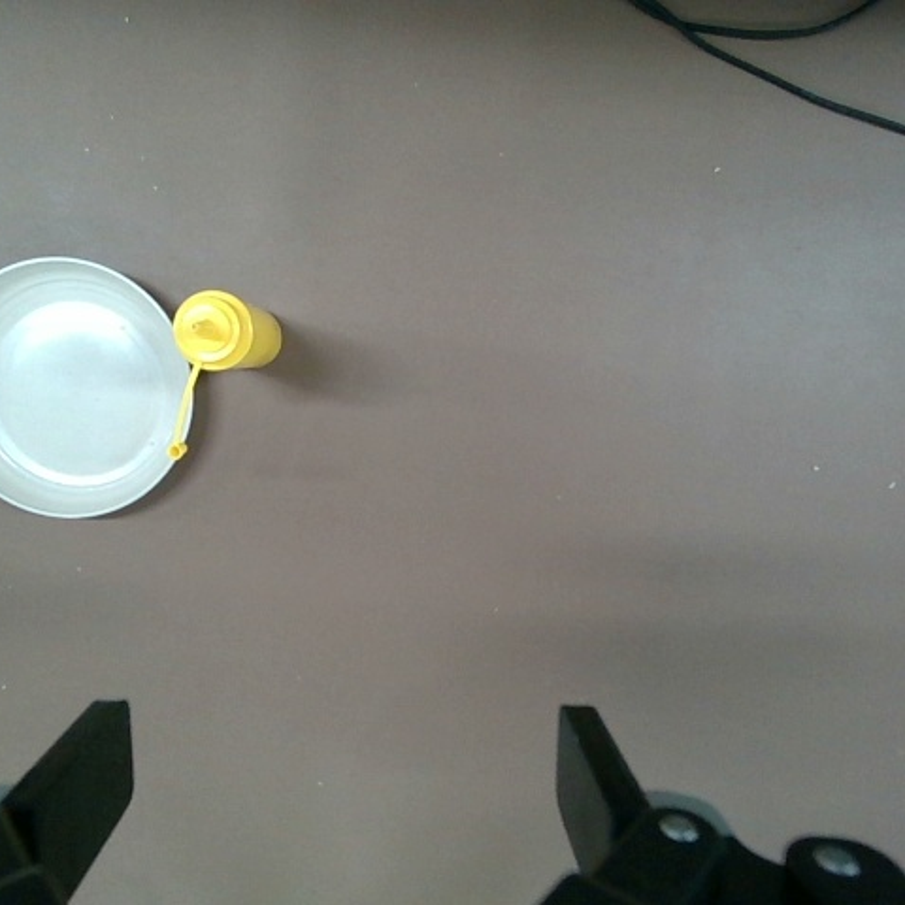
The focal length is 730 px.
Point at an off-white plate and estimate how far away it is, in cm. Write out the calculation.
Position in the image: (61, 372)
Endpoints: (36, 511), (79, 260)
Span in the image = sqrt((79 - 36)**2 + (511 - 260)**2) = 255 px
True span ~ 19.6 cm
Distance from the camera = focal length * true span / span in the image = 730 * 19.6 / 255 = 56.1 cm
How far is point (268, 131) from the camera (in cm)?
55.0
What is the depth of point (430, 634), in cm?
59.8
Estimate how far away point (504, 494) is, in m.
0.581
